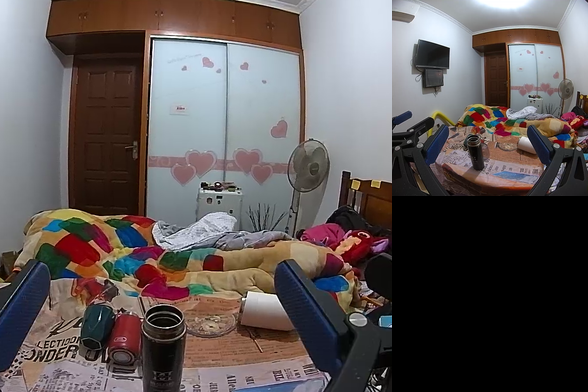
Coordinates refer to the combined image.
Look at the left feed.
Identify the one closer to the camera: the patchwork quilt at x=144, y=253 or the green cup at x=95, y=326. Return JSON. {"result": "green cup"}
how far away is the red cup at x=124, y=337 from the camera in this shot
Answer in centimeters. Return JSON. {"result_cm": 46}
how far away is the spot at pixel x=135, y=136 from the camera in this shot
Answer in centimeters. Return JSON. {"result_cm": 290}
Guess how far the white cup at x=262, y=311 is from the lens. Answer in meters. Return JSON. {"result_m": 0.55}
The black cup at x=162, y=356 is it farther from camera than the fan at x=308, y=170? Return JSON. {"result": false}
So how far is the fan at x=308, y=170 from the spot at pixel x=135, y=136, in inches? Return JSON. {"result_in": 74}
